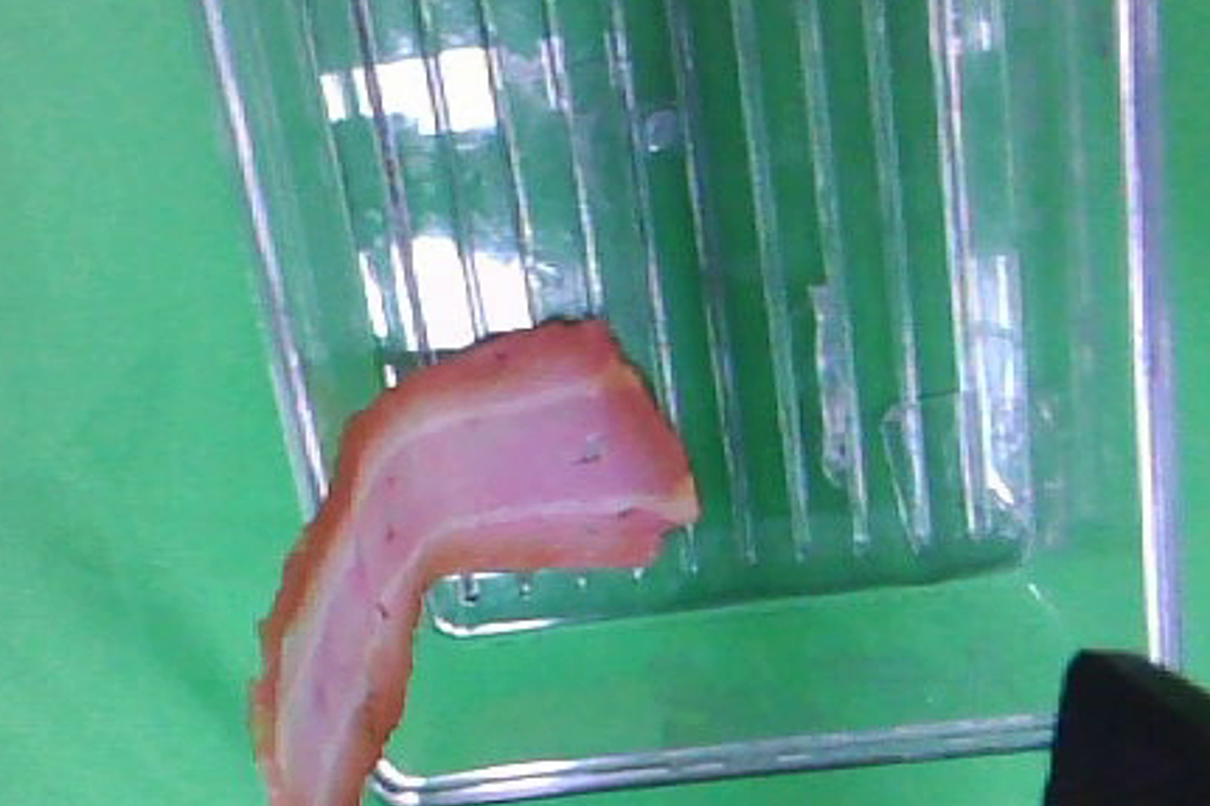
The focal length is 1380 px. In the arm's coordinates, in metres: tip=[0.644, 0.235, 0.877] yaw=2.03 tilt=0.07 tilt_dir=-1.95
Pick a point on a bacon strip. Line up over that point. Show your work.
Bacon strip: pixel (526, 453)
Where the gripper would land: (516, 333)
Offset right in the image ≈ 0.003 m
Offset up in the image ≈ -0.023 m
Image right, in the arm's axes = (cos(yaw), sin(yaw)) = (cos(2.03), sin(2.03)) = (-0.443, 0.896)
Image up, in the arm's axes = (-sin(yaw), cos(yaw)) = (-0.896, -0.443)
Move = offset right · image right + offset up · image up = 0.003 · (-0.443, 0.896) + (-0.023) · (-0.896, -0.443) = (0.019, 0.013) m
Target = tip + move = (0.644, 0.235) + (0.019, 0.013) = (0.663, 0.248) m
Length of the move = √(0.019² + 0.013²) = 0.023 m
Lined up to begin with (within 0.02 m)? 0.023 ≥ 0.02, so no
